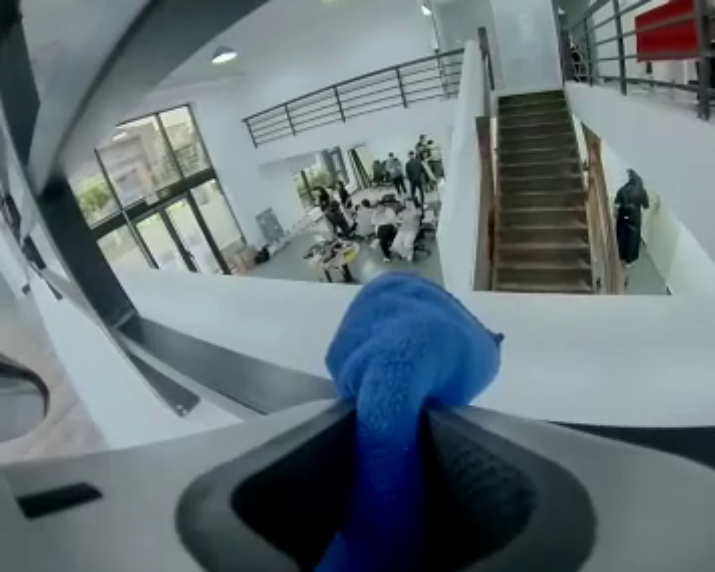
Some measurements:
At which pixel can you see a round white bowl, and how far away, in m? Not in the image.
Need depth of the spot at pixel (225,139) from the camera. 7.04 m.
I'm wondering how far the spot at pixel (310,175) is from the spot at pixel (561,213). 8.57 m.
